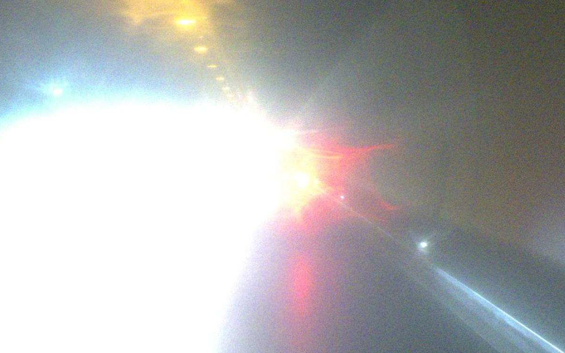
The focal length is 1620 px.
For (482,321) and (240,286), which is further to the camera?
(240,286)

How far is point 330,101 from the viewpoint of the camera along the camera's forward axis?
86.6ft

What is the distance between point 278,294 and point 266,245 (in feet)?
2.65

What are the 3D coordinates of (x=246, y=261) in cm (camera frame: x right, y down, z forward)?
(-58, 138, 2636)

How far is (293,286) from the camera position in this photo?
86.7ft

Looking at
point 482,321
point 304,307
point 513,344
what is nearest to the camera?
point 513,344

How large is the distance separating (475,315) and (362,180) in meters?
11.7

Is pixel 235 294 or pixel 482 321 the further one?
pixel 235 294

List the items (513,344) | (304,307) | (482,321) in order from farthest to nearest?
(304,307)
(482,321)
(513,344)

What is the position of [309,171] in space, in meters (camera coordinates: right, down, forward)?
(0.44, -0.09, 26.51)

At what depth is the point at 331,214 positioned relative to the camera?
26.5 meters

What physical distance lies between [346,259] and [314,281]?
64 cm

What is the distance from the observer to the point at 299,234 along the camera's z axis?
26.5 metres

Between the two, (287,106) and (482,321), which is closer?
(482,321)

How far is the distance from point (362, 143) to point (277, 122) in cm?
143

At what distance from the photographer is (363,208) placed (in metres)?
26.4

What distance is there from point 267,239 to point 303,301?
116 centimetres

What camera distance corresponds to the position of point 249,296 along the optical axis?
26.4m

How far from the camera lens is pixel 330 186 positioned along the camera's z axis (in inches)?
1040

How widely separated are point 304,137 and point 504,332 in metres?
13.4

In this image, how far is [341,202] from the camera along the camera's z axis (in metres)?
26.4

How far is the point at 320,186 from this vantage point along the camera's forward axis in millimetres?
26379

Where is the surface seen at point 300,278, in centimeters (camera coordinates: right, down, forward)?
(29, 165, 2643)
